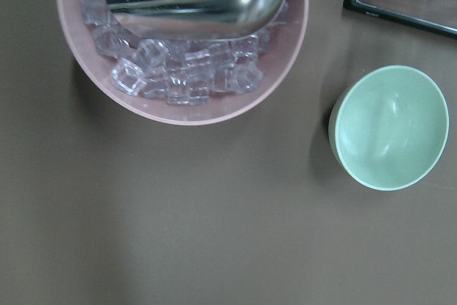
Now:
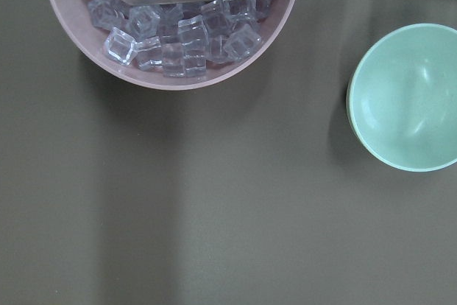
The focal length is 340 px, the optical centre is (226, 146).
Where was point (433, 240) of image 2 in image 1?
[391, 244]
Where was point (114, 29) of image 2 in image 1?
[123, 60]
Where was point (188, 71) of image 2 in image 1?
[191, 99]
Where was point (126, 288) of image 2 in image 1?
[119, 302]
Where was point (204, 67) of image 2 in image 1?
[206, 96]
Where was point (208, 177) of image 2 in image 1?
[201, 194]
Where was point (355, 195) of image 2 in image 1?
[330, 208]
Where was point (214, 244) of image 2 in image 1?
[205, 256]
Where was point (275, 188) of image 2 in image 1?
[262, 204]
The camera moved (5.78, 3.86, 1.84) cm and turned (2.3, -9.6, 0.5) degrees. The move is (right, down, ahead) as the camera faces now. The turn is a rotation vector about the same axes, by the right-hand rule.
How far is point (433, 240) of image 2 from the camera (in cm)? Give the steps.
Same point in image 1: (391, 244)
Lens distortion: small
Corrected for the turn = (391, 244) rotated by (-2.3, 9.6, -0.5) degrees = (472, 268)
Shift in x = 472 - 433 = 39 px
Pixels from centre = 472 - 226 = 246 px
Depth = (focal length * move right - pixels from centre * move ahead) / shift = (340 * 5.78 - 246 * 1.84) / 39 = (1965.2 - 452.64) / 39 = 1512.56 / 39 = 38.8 cm
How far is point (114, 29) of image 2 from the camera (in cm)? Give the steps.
Same point in image 1: (123, 60)
Lens distortion: small
Corrected for the turn = (123, 60) rotated by (-2.3, 9.6, -0.5) degrees = (183, 78)
Shift in x = 183 - 114 = 69 px
Pixels from centre = 183 - 226 = -43 px
Depth = (focal length * move right - pixels from centre * move ahead) / shift = (340 * 5.78 - (-43) * 1.84) / 69 = (1965.2 - (-79.12)) / 69 = 2044.32 / 69 = 29.6 cm
